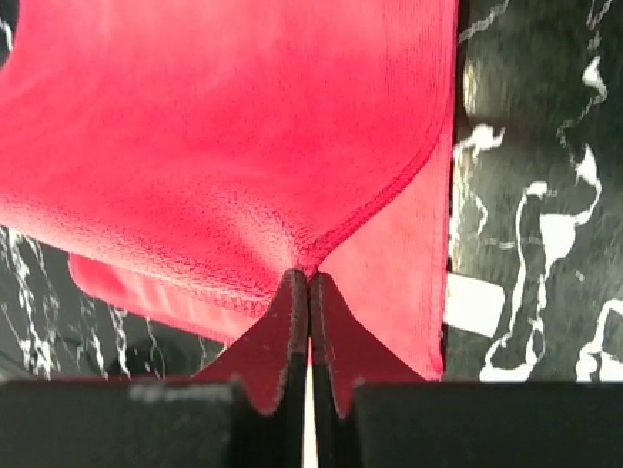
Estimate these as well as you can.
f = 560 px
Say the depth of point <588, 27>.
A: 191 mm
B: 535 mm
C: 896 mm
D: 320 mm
A
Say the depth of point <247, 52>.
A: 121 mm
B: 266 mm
B
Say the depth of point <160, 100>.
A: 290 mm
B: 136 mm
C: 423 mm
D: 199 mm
A
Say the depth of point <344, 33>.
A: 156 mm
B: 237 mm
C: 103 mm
B
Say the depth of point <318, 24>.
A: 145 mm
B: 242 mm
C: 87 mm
B
